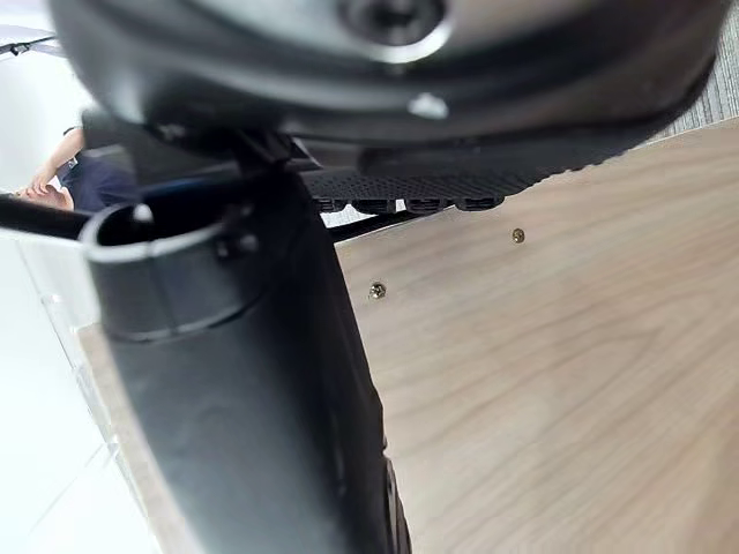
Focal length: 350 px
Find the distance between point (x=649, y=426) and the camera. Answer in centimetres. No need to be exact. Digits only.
24

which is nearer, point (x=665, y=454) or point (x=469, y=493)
point (x=469, y=493)

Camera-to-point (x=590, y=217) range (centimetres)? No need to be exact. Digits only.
22

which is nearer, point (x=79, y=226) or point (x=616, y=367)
point (x=79, y=226)

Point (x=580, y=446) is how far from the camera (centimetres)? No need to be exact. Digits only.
22

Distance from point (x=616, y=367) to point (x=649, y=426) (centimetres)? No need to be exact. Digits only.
5

